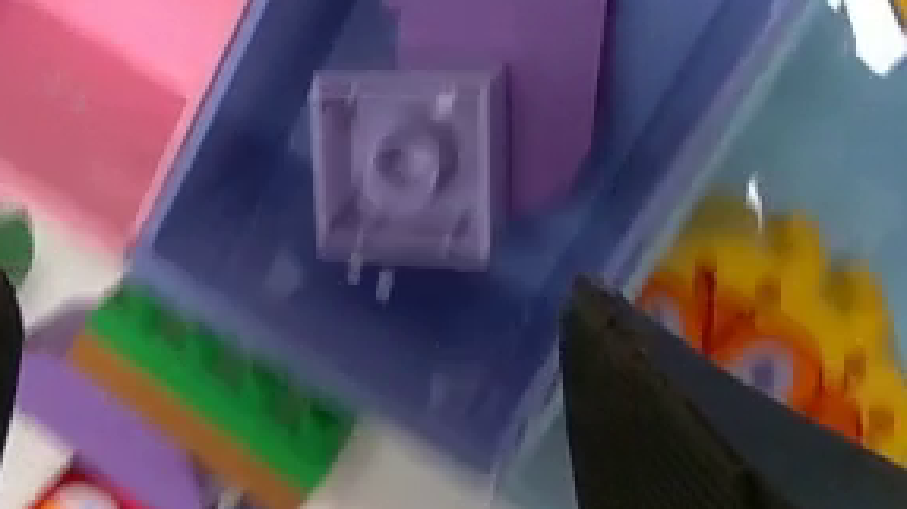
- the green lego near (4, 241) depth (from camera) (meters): 0.30
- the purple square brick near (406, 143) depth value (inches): 9
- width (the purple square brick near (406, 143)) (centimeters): 3
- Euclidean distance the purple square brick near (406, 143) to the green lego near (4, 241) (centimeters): 12
